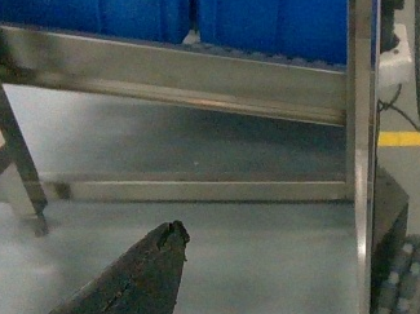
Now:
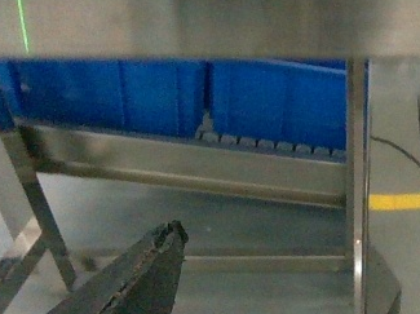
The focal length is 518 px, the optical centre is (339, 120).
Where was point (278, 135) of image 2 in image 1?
[272, 45]
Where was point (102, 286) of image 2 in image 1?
on the gripper
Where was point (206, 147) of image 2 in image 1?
[190, 53]
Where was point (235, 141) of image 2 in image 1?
[225, 52]
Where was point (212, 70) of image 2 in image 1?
out of view
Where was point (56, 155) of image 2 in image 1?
[24, 63]
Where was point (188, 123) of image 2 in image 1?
[171, 29]
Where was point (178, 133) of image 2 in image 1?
[161, 41]
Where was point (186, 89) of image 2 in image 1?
out of view
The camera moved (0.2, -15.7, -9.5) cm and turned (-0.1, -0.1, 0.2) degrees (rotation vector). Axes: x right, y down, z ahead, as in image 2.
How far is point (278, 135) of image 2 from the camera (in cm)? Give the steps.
Same point in image 1: (272, 45)
Lens distortion: small
Corrected for the turn = (272, 45) rotated by (0.1, 0.1, -0.2) degrees = (273, 44)
Disparity in y = 44 - 135 = -91 px
Pixels from centre = 44 - 120 = -76 px
Depth = (focal length * move down - pixels from centre * move ahead) / disparity = (518 * (-15.7) - (-76) * (-9.5)) / (-91) = (-8132.6 - 722) / (-91) = -8854.6 / (-91) = 97.3 cm
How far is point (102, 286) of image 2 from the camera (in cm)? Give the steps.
Same point in image 1: it moves with the camera, so can't triangulate
Depth by eye ≈ 8.2 cm
